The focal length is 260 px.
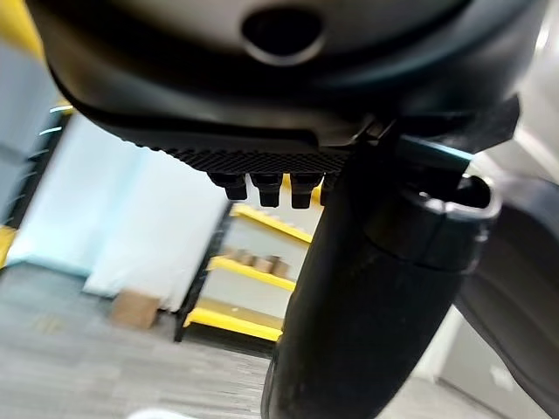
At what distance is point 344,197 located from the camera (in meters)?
0.06

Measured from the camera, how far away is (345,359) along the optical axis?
0.07 m

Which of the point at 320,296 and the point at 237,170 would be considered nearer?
the point at 320,296

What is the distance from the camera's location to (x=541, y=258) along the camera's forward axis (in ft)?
0.42

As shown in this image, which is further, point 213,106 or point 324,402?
point 324,402

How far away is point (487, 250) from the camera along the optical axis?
142mm

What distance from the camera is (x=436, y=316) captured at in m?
0.06

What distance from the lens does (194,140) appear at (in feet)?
0.19

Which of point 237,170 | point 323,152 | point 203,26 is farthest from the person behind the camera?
point 237,170

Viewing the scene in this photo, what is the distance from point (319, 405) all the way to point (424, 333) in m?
0.04

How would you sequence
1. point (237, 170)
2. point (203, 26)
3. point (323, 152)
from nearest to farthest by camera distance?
point (203, 26) → point (323, 152) → point (237, 170)

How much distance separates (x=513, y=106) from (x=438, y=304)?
45 mm

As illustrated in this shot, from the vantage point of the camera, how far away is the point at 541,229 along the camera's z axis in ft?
0.42

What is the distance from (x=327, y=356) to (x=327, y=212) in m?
0.04

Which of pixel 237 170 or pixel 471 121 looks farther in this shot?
pixel 237 170

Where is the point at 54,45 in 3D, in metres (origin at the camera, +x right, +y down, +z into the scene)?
(-0.039, -0.029, 0.042)

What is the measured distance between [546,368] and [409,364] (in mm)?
147

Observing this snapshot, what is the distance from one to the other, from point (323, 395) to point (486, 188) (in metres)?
0.07

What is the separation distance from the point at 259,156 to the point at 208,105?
0.03m

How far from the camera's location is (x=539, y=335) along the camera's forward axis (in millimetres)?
140

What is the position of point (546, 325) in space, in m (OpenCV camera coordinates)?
(0.134, 0.055, 0.135)

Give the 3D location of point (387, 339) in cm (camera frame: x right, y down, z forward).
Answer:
(2.4, 3.0, 6.5)

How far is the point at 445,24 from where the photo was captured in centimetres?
3.9
